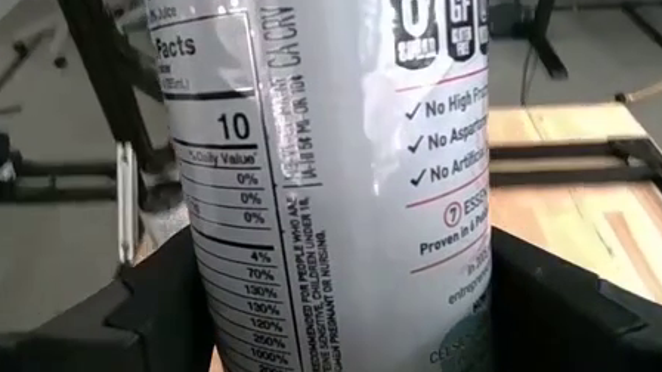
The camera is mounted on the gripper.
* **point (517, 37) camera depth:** 267.6 centimeters
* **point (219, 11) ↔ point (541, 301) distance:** 6.5 centimeters
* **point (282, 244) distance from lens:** 6.9 centimeters
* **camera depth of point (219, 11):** 6.2 centimeters
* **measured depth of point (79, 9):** 48.9 centimeters
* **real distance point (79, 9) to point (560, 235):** 64.3 centimeters
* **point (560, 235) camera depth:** 64.1 centimeters
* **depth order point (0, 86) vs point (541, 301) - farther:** point (0, 86)
